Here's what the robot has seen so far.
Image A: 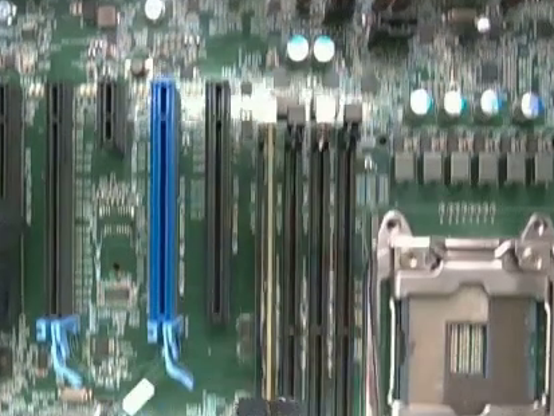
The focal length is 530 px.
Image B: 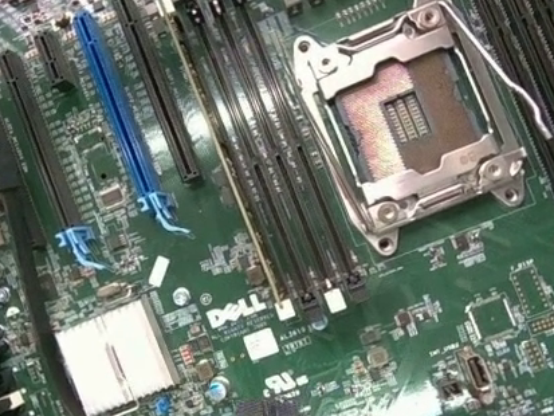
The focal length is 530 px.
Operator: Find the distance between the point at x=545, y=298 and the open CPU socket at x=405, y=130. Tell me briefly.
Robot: About 92 mm, straight-line.
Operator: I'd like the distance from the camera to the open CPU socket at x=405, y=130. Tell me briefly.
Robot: 234 mm.
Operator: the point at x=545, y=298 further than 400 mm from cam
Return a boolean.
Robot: False
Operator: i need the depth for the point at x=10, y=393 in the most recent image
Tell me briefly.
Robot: Approximately 235 mm.
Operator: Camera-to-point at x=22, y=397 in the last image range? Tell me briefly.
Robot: Roughly 238 mm.
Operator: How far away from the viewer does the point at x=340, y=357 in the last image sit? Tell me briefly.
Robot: The depth is 230 mm.
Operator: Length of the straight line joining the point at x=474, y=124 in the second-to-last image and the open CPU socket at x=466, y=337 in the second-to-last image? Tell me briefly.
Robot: I'd say 82 mm.
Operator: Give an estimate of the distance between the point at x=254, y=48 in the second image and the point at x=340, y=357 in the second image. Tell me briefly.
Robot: They're about 141 mm apart.
